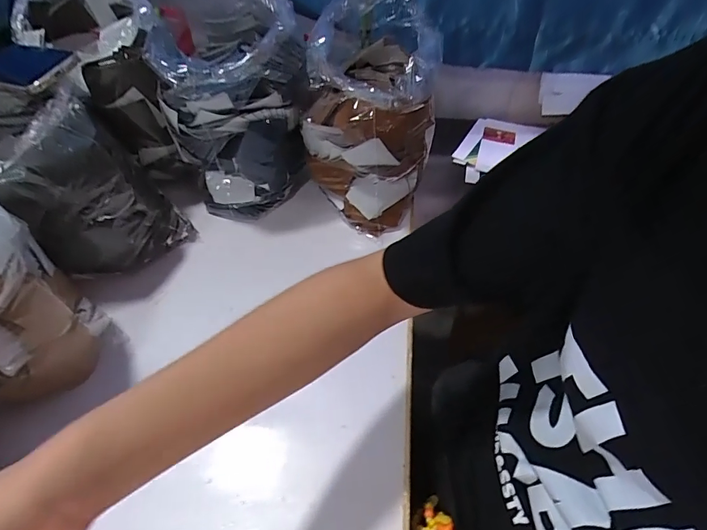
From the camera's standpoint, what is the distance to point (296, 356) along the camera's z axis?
296 mm

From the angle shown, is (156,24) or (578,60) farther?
(578,60)

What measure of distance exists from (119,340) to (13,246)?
6.76 inches

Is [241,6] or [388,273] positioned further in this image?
[241,6]

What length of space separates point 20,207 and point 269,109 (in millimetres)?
294

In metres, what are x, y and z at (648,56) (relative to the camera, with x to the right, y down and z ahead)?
(0.967, -0.681, 1.331)

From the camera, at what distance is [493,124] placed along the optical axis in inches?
71.74

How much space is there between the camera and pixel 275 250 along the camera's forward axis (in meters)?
0.620

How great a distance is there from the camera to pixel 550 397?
0.364 meters

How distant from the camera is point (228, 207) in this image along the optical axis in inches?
24.88

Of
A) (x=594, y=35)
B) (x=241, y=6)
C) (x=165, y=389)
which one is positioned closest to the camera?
(x=165, y=389)

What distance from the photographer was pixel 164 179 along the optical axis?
2.211 feet

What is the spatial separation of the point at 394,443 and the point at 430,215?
149.0cm

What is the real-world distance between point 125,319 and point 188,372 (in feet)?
1.120

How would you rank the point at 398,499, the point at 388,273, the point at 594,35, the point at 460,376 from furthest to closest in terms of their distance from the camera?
the point at 594,35
the point at 460,376
the point at 398,499
the point at 388,273

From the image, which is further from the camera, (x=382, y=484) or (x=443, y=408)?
(x=443, y=408)

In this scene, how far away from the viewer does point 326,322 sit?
0.988ft

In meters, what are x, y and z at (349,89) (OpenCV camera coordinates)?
(-0.004, -0.201, 0.478)

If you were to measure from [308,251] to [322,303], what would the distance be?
32.2 cm

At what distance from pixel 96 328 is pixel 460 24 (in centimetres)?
149.5

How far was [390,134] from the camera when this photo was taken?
1.758 ft

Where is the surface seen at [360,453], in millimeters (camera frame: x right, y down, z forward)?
(7, 187, 424)

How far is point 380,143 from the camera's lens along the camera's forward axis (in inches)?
20.64
